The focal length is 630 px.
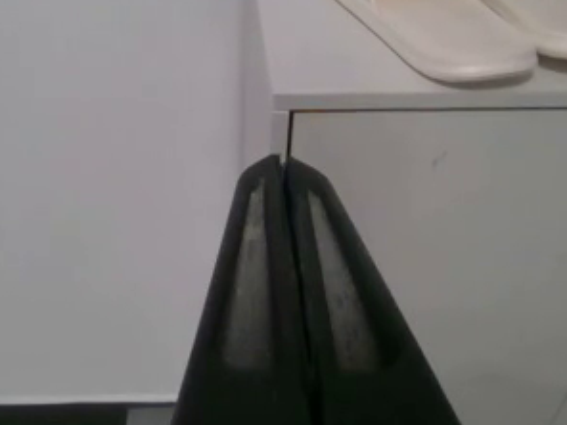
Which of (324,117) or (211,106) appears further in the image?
(211,106)

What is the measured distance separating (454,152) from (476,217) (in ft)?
0.19

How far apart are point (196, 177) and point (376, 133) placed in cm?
38.3

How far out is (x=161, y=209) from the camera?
72.6cm

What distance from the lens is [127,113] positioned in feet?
2.11

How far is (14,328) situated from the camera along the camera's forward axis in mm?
826

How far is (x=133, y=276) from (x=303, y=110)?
51.3cm

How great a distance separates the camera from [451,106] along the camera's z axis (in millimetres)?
348

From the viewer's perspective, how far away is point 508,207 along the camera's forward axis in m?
0.40

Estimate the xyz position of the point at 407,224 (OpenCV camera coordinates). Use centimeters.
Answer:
(7.6, 0.8, 40.0)

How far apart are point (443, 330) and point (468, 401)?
109mm

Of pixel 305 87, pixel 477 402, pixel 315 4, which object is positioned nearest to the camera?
pixel 305 87

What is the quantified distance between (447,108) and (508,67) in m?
0.04

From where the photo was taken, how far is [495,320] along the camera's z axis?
0.48 m

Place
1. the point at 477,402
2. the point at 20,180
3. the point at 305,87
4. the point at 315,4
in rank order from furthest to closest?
the point at 20,180 > the point at 477,402 > the point at 315,4 > the point at 305,87

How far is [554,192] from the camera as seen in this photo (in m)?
0.40

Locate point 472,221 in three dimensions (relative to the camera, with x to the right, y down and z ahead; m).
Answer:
(0.118, 0.005, 0.406)

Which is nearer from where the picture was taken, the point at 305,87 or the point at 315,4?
the point at 305,87

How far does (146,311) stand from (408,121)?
1.885 feet

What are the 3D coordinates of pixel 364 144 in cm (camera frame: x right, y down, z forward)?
(4.4, -3.8, 35.4)

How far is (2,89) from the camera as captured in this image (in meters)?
0.61

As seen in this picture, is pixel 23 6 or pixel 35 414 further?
pixel 35 414

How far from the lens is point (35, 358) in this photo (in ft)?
2.86
